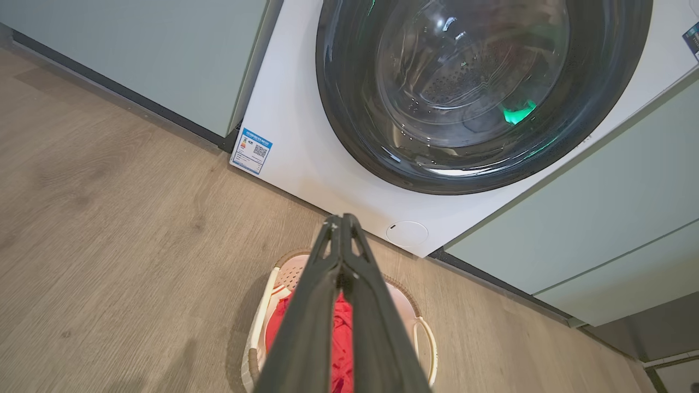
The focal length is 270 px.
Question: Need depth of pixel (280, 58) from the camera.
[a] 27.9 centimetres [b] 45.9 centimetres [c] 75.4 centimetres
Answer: b

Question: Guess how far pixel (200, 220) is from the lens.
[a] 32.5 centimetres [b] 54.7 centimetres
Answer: b

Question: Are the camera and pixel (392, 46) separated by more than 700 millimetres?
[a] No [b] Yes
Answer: a

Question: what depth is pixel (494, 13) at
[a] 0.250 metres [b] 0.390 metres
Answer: b

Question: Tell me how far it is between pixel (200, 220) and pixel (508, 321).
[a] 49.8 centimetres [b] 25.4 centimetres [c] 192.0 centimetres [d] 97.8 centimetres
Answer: d

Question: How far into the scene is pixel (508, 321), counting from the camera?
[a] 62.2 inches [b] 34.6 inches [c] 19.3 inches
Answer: b

